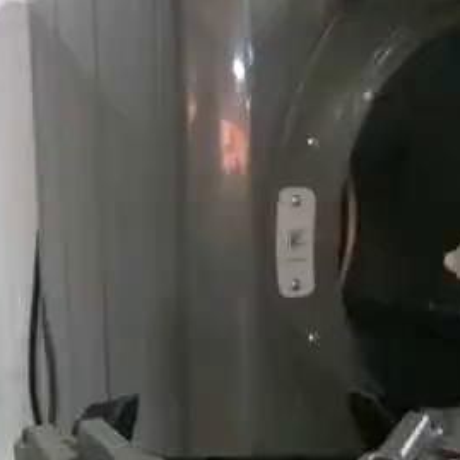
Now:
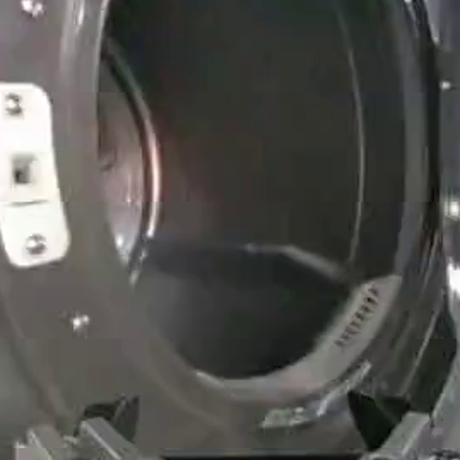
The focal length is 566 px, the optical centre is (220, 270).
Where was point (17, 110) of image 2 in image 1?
[298, 203]
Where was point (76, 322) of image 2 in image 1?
[310, 336]
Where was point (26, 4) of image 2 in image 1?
[310, 141]
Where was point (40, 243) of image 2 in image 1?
[297, 284]
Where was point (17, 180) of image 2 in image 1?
[291, 245]
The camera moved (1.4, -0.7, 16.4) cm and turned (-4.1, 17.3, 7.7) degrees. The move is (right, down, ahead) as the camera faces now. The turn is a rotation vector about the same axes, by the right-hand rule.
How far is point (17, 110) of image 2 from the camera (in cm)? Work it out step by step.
In image 1: (298, 203)
Lens distortion: small
Corrected for the turn = (298, 203) rotated by (4.1, -17.3, -7.7) degrees = (113, 162)
Parallax in x = 113 - 17 = 96 px
Pixels from centre = 113 - 220 = -107 px
Depth = (focal length × move right - pixels from centre × move ahead) / parallax = (566 × 1.4 - (-107) × 16.4) / 96 = (792.4 - (-1754.8)) / 96 = 2547.2 / 96 = 26.5 cm
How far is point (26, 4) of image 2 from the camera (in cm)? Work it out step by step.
In image 1: (310, 141)
Lens distortion: small
Corrected for the turn = (310, 141) rotated by (4.1, -17.3, -7.7) degrees = (117, 98)
Parallax in y = 98 - 4 = 94 px
Pixels from centre = 98 - 270 = -172 px
Depth = (focal length × move down - pixels from centre × move ahead) / parallax = (566 × (-0.7) - (-172) × 16.4) / 94 = (-396.2 - (-2820.8)) / 94 = 2424.6 / 94 = 25.8 cm
